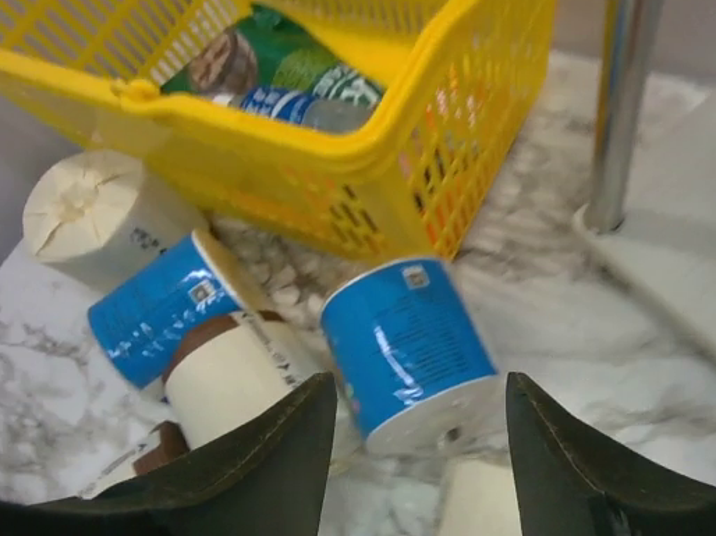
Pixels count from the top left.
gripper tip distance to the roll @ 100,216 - 16.0in.
